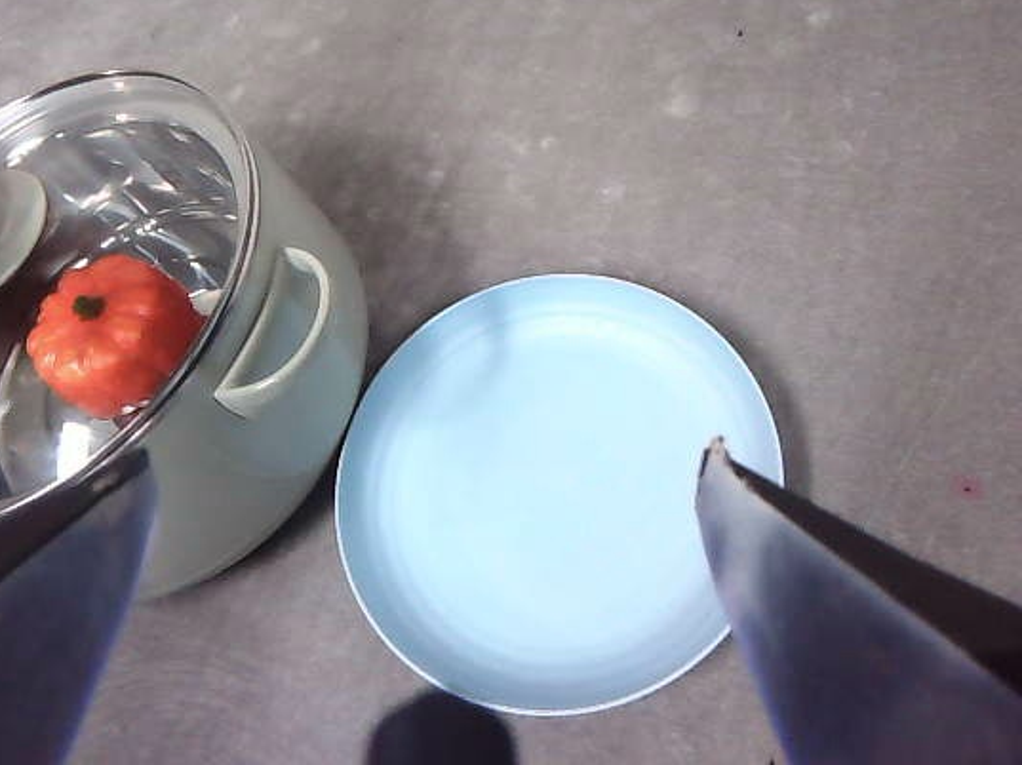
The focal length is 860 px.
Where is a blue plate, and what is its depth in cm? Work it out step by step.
Location: (558, 488)
Endpoints: (475, 702), (629, 282)
Apparent span = √((629 - 475)² + (702 - 282)²) = 447 px
Physical span ≈ 19.7 cm
Depth = focal length · physical span / apparent span = 860 · 19.7 / 447 = 37.9 cm
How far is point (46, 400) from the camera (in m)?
0.462
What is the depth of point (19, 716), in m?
0.094
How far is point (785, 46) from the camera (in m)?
0.468
